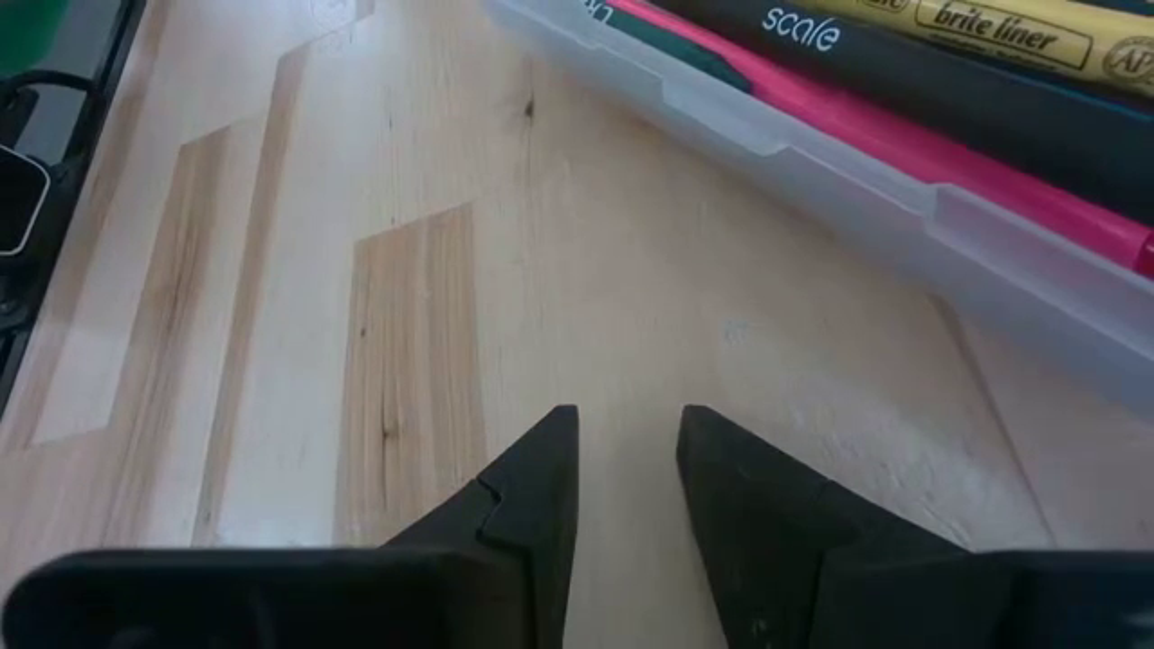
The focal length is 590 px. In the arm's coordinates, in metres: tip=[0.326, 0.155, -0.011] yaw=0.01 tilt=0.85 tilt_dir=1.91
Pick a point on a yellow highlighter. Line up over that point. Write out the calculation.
Yellow highlighter: pixel (1075, 38)
Where the gripper would land: (643, 437)
Gap right in the picture ~ 0.073 m
Gap up in the picture ~ 0.044 m
Picture right, in the arm's axes = (cos(yaw), sin(yaw)) = (cos(0.01), sin(0.01)) = (1.000, 0.010)
Picture up, in the arm's axes = (-sin(yaw), cos(yaw)) = (-0.010, 1.000)
Move = gap right * picture right + gap up * picture up = 0.073 * (1.000, 0.010) + 0.044 * (-0.010, 1.000) = (0.073, 0.045) m
Target = tip + move = (0.326, 0.155) + (0.073, 0.045) = (0.399, 0.200) m
Distance to move = sqrt(0.073**2 + 0.045**2) = 0.086 m
Lined up to begin with (within 0.02 m)? 0.086 >= 0.02, so no
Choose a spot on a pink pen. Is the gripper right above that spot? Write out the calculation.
Pink pen: pixel (920, 152)
Where the gripper would land: (643, 437)
Gap right in the picture ~ 0.050 m
Gap up in the picture ~ 0.028 m
Picture right, in the arm's axes = (cos(yaw), sin(yaw)) = (cos(0.01), sin(0.01)) = (1.000, 0.010)
Picture up, in the arm's axes = (-sin(yaw), cos(yaw)) = (-0.010, 1.000)
Move = gap right * picture right + gap up * picture up = 0.050 * (1.000, 0.010) + 0.028 * (-0.010, 1.000) = (0.050, 0.029) m
Target = tip + move = (0.326, 0.155) + (0.050, 0.029) = (0.376, 0.184) m
Distance to move = sqrt(0.050**2 + 0.029**2) = 0.058 m
Lined up (within 0.02 m)? 0.058 >= 0.02, so no
